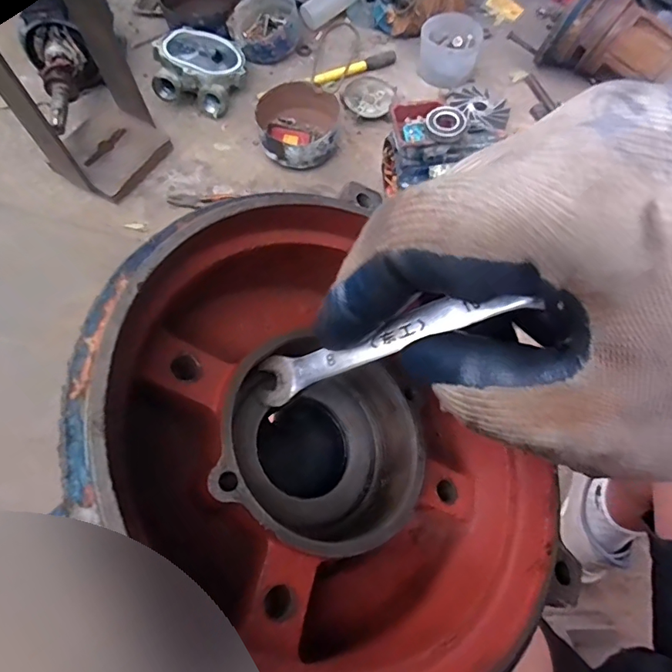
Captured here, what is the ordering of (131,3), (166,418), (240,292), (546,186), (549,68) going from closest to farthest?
(546,186) < (166,418) < (240,292) < (549,68) < (131,3)

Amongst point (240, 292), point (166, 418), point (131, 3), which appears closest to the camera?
point (166, 418)

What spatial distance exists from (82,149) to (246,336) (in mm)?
1121

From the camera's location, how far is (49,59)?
110.7 centimetres

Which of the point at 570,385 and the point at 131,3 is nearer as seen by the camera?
the point at 570,385

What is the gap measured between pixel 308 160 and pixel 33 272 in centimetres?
62.9

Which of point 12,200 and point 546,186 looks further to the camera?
point 12,200

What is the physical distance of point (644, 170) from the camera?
9.1 cm

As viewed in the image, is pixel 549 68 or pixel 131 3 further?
pixel 131 3

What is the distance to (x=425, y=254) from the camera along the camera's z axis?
0.116 metres

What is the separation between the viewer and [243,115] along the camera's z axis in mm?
1186

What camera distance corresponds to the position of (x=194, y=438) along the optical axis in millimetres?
170

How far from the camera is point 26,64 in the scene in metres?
1.216

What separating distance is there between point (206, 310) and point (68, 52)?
49.41 inches

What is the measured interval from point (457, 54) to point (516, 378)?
1329mm

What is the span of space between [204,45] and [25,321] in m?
0.784

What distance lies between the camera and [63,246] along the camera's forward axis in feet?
3.349

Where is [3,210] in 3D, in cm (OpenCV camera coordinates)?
(-73.7, -27.9, 106.3)

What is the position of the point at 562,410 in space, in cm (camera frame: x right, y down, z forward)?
(5.3, 1.7, 11.2)

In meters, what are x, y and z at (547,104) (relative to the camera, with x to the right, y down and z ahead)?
(0.528, -0.579, 1.198)

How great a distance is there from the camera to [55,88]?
1097 millimetres

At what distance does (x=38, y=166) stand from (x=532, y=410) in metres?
1.315

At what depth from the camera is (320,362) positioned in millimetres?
173
